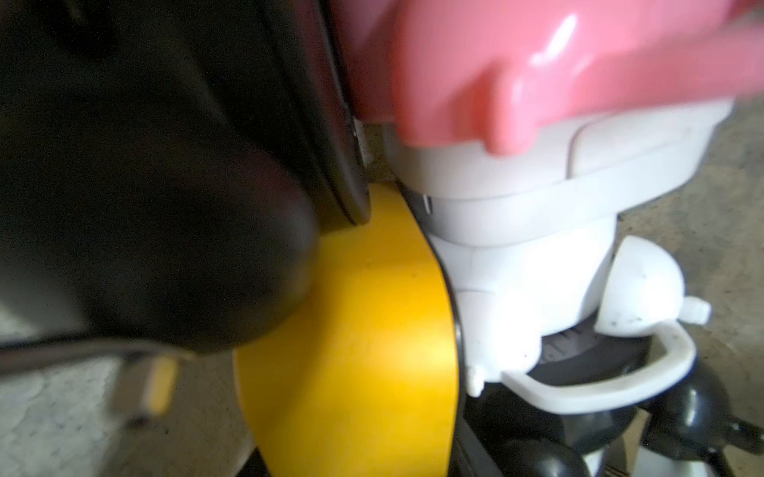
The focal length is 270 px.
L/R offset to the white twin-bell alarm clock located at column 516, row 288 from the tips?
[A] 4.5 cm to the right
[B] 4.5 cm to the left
[A] 4.5 cm to the right

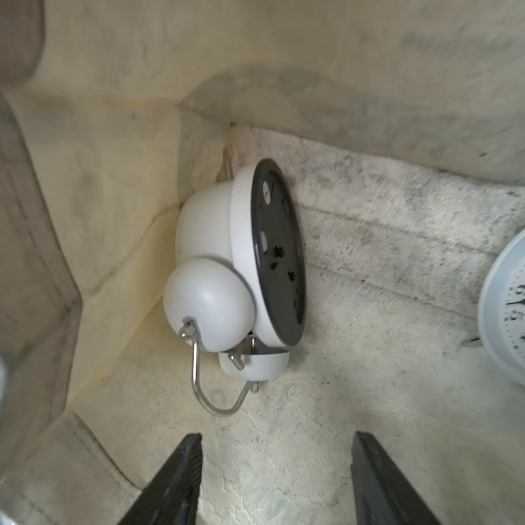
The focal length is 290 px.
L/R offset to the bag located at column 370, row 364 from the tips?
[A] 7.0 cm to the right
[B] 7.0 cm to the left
[A] 7.0 cm to the right

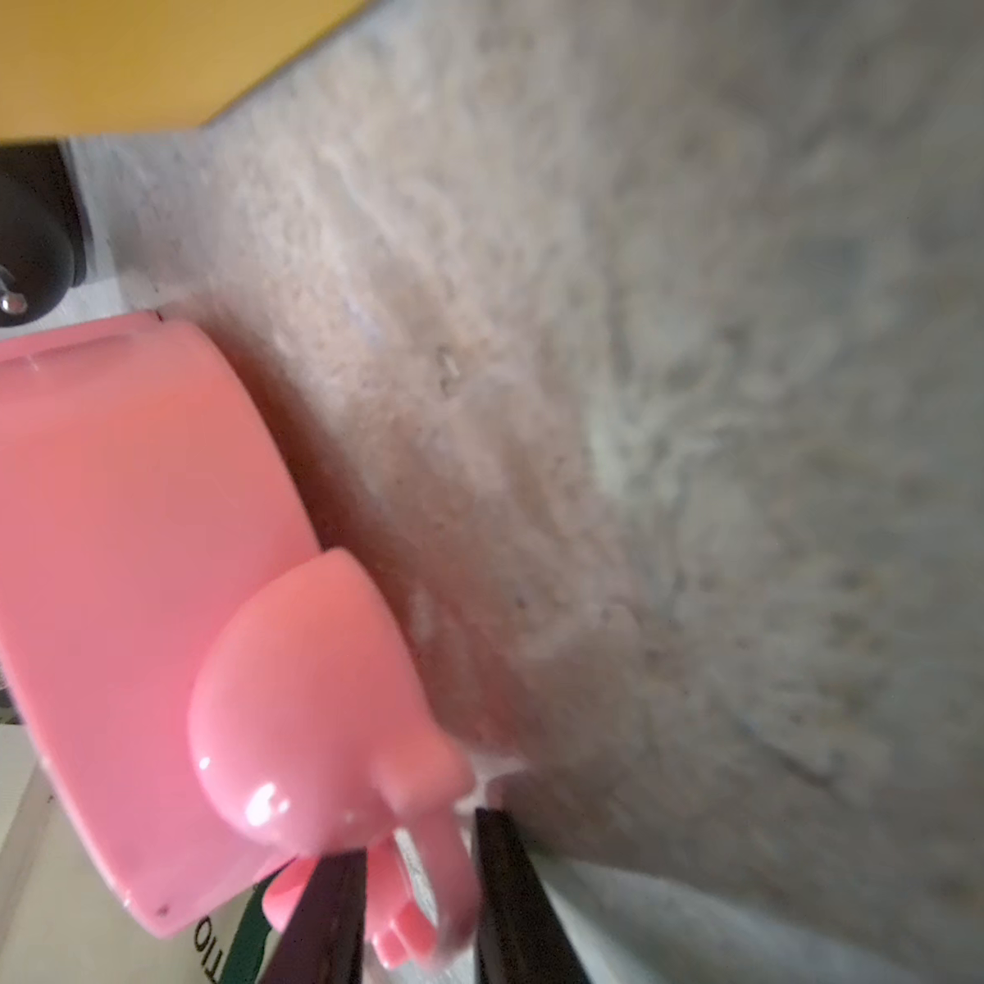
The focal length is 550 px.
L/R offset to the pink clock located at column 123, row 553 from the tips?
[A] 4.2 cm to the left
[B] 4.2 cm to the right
[A] 4.2 cm to the left

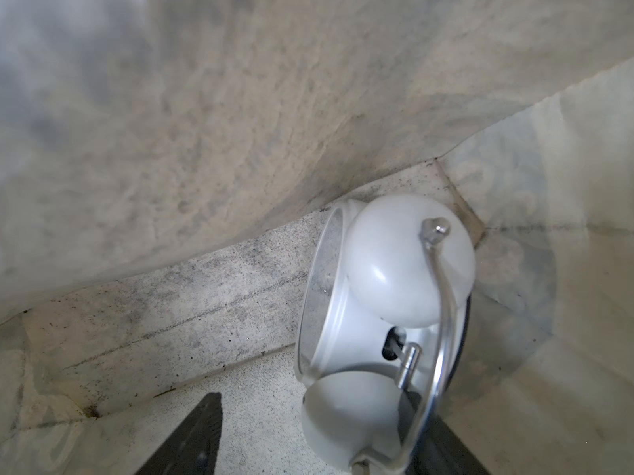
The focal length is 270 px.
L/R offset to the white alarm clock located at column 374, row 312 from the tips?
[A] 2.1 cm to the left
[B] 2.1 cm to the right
[B] 2.1 cm to the right

